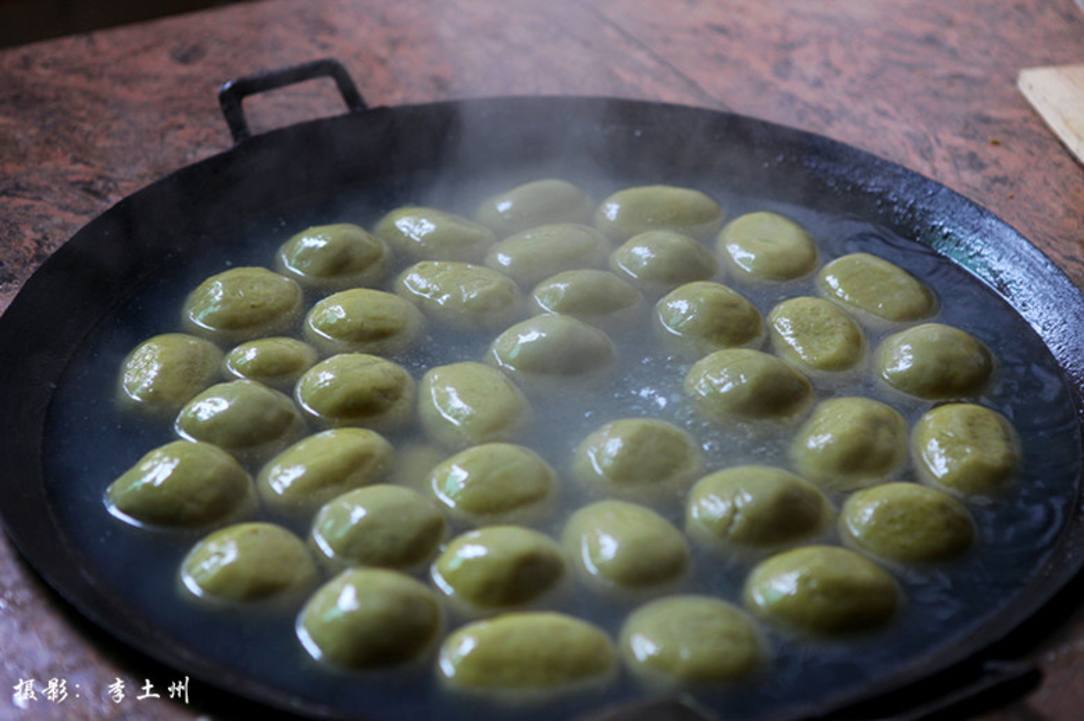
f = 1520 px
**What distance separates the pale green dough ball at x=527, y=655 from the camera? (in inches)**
27.8 inches.

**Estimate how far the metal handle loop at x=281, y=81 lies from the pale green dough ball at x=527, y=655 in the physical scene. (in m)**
0.463 metres.

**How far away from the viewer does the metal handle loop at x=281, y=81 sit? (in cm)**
99.6 centimetres.

